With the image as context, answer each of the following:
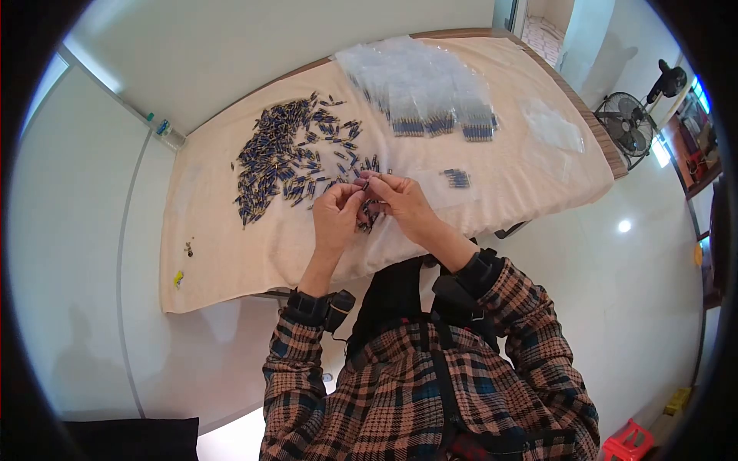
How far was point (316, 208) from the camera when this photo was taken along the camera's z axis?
332mm

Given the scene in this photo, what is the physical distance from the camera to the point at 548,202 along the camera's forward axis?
359 mm

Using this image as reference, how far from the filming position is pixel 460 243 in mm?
307

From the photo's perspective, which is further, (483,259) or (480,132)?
(480,132)

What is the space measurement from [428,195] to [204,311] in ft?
2.809

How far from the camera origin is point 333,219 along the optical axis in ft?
1.061

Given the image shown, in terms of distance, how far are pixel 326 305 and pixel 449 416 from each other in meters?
0.236

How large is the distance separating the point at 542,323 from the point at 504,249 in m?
0.848

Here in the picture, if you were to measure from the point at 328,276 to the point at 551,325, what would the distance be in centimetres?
32.8

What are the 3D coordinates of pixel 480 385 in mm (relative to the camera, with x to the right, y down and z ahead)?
(131, 178, 214)

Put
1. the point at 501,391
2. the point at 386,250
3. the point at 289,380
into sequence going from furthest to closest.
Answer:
the point at 386,250
the point at 289,380
the point at 501,391

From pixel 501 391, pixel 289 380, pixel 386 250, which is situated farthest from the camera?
pixel 386 250

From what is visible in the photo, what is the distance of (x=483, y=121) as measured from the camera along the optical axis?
41.8cm

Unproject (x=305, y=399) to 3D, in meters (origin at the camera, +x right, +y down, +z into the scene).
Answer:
(-0.086, 0.223, 0.255)

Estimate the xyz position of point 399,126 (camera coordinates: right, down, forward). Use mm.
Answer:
(64, -228, 456)

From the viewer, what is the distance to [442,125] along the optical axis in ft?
1.428

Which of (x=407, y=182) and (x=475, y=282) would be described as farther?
(x=407, y=182)

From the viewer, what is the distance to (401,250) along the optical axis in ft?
1.336

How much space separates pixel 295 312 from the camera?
0.321m

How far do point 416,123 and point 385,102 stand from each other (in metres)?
0.091

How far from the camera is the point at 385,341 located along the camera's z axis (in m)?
0.440

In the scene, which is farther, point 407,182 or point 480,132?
point 480,132

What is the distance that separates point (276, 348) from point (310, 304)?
0.098 m
